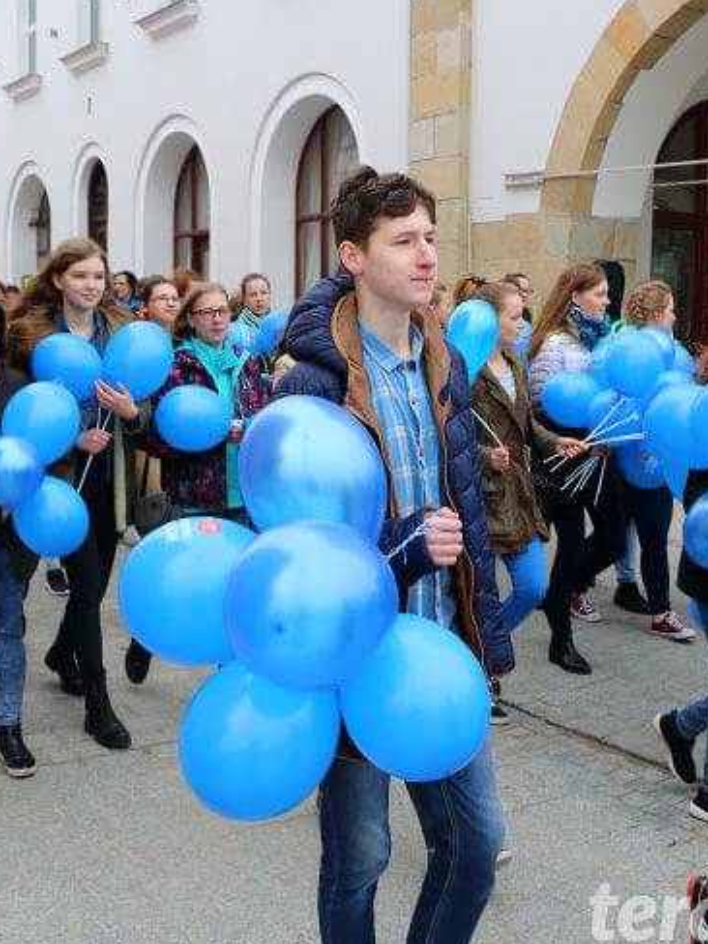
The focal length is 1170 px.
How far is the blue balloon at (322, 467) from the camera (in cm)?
202.9
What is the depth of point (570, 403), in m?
5.30
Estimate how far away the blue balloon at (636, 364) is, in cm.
496.5
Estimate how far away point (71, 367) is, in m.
4.50
